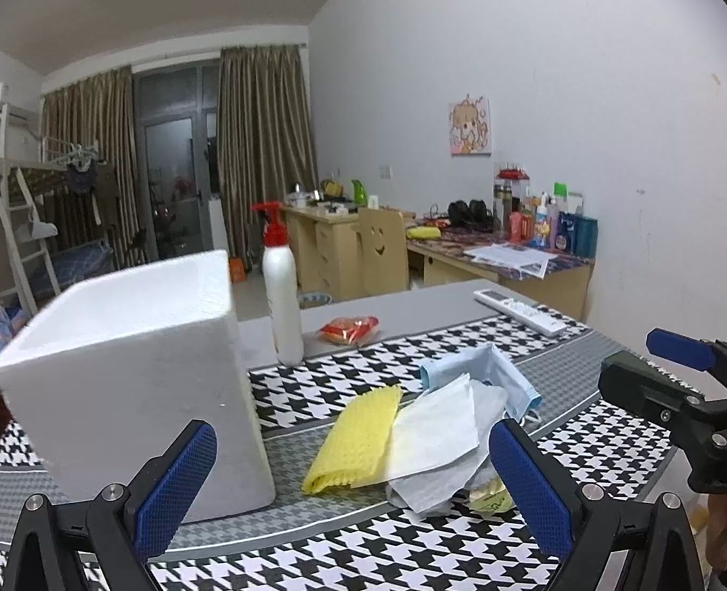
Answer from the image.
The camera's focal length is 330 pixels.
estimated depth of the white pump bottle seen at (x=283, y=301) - 37.3 cm
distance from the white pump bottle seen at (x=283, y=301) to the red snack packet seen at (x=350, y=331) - 11.1 cm
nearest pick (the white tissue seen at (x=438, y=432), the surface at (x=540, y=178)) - The white tissue seen at (x=438, y=432)
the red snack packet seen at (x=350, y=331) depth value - 44.4 cm
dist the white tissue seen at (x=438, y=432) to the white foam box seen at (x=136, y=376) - 19.2 cm
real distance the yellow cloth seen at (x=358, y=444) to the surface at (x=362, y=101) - 277.7 cm
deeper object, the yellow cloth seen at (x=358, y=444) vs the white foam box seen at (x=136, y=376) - The yellow cloth
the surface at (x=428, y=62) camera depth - 157.3 cm
